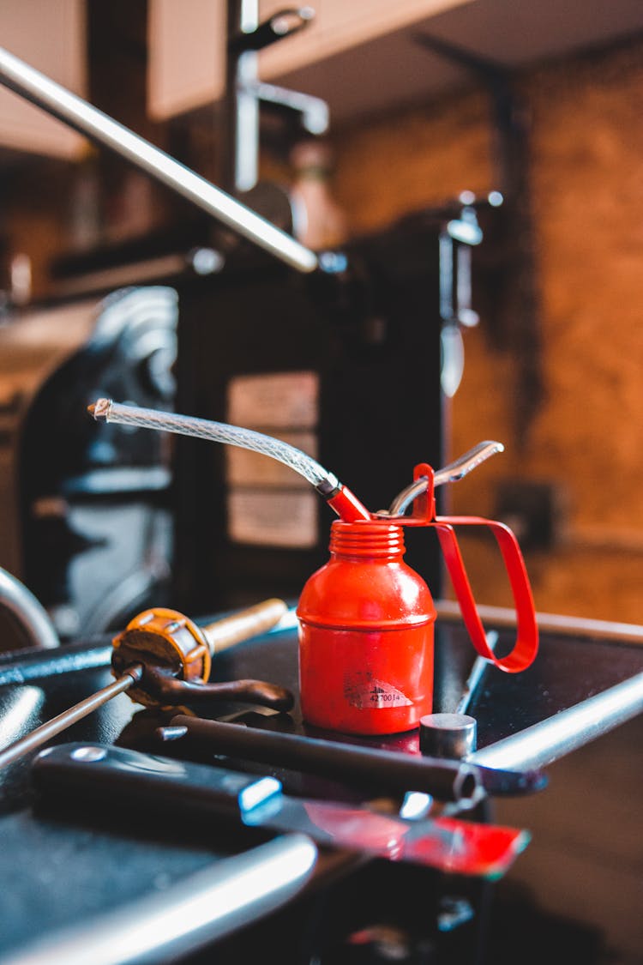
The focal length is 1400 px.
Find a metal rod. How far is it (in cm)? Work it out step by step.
Position in the image: (331, 757)
Edges: (160, 728), (481, 787)
Size in the image = sqrt((481 - 160)^2 + (787 - 728)^2) = 326 px
Actual size: about 15.0 cm
Distance = focal length * actual size / size in the image = 1400 * 15.0 / 326 = 64.4 cm
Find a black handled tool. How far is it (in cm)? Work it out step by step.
Position in the image: (271, 809)
Edges: (36, 758), (513, 855)
Size in the image = sqrt((513 - 36)^2 + (855 - 758)^2) = 487 px
Actual size: about 20.8 cm
Distance = focal length * actual size / size in the image = 1400 * 20.8 / 487 = 59.8 cm
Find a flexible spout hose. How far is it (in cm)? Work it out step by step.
Position in the image: (219, 435)
Edges: (94, 402), (335, 476)
Size in the image = sqrt((335 - 94)^2 + (476 - 402)^2) = 252 px
Actual size: about 12.8 cm
Distance = focal length * actual size / size in the image = 1400 * 12.8 / 252 = 71.1 cm
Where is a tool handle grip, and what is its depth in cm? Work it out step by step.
Position in the image: (149, 780)
Edges: (33, 764), (277, 797)
Size in the image = sqrt((277 - 33)^2 + (797 - 764)^2) = 246 px
Actual size: about 10.7 cm
Distance = focal length * actual size / size in the image = 1400 * 10.7 / 246 = 60.9 cm
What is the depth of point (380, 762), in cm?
63.4
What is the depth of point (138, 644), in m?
0.756
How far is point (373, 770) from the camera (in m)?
0.634
